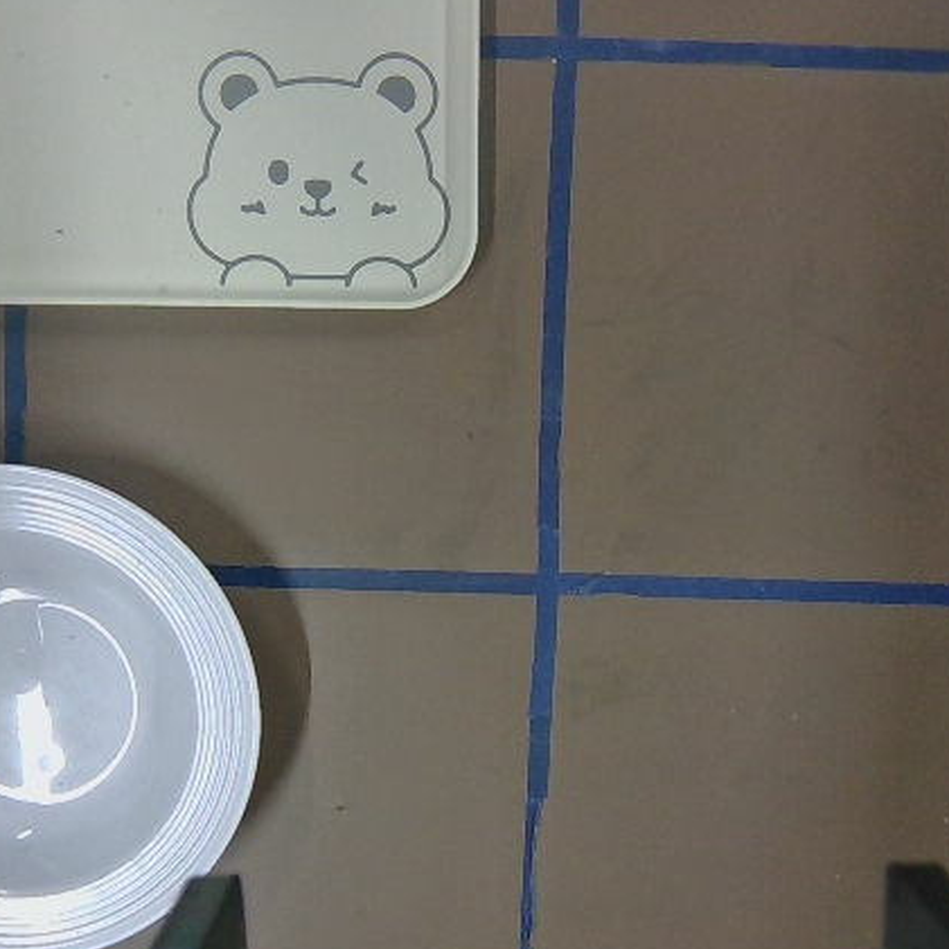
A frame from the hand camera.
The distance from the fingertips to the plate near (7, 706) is 40 cm.
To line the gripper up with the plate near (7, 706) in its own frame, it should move 23 cm left and 7 cm down.
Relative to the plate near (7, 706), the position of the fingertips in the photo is lower.
